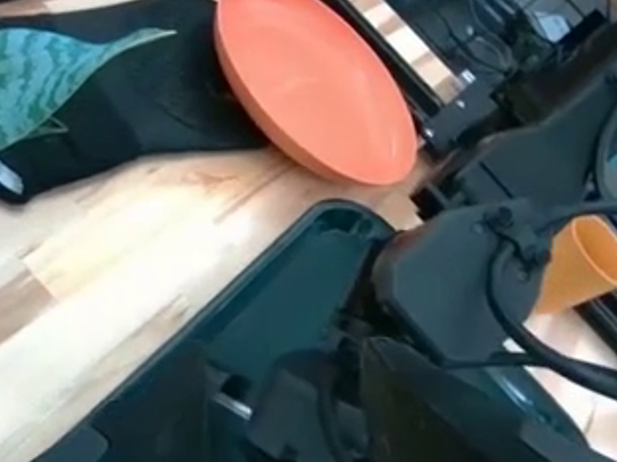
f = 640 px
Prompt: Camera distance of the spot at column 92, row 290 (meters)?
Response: 0.411

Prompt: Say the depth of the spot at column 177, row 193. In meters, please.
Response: 0.503

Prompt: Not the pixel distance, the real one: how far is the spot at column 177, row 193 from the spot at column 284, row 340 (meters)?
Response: 0.142

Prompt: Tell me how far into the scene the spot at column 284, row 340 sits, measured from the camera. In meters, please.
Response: 0.483

